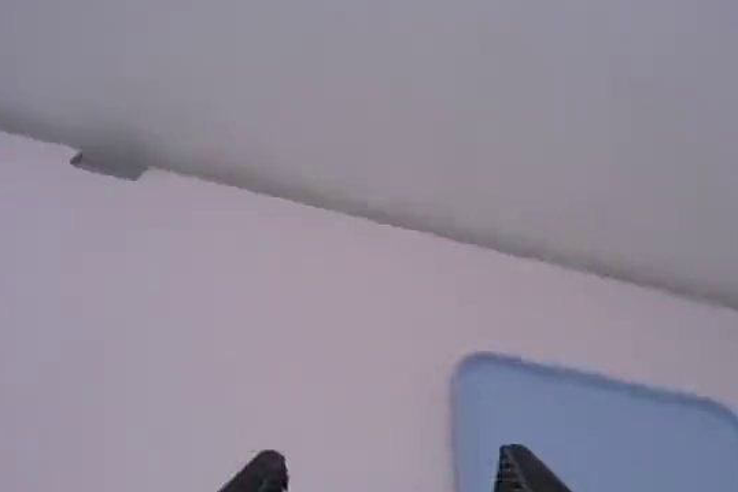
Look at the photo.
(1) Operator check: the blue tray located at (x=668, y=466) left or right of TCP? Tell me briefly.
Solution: Confirmed: right.
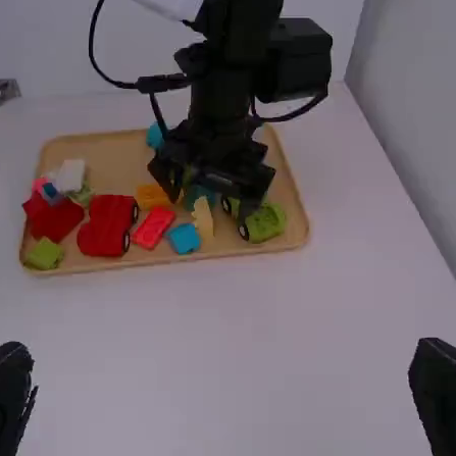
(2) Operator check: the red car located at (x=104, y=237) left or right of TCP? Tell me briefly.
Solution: Confirmed: left.
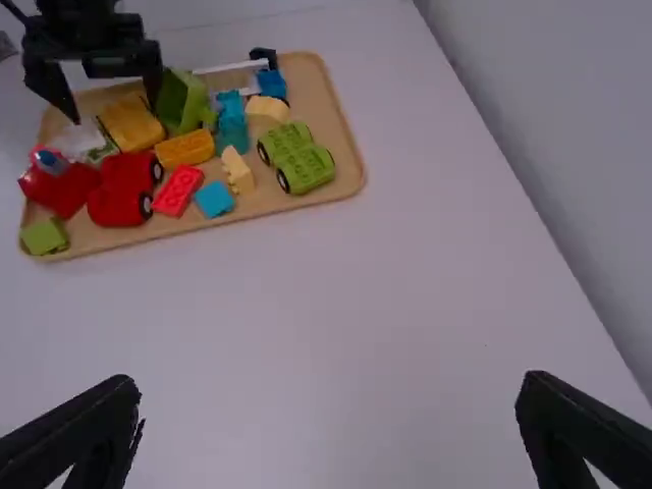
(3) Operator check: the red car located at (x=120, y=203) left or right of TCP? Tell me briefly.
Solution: Confirmed: left.
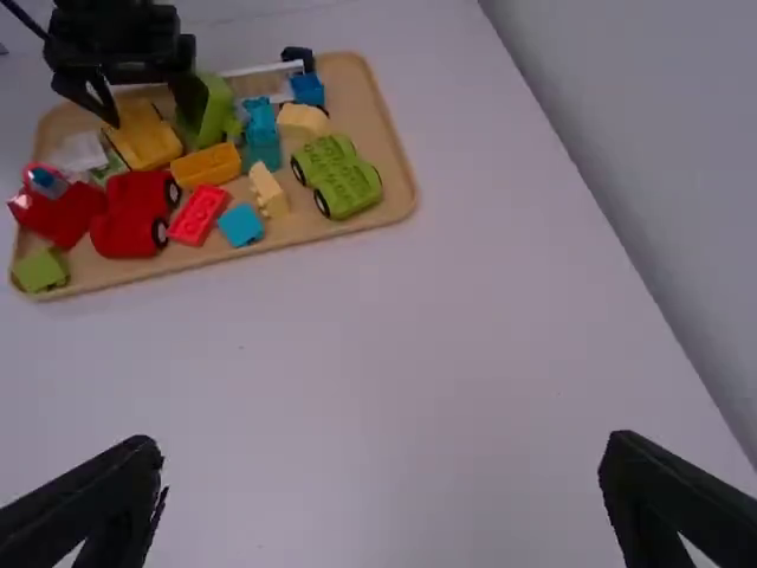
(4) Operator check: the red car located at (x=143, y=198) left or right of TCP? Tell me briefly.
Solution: Confirmed: left.
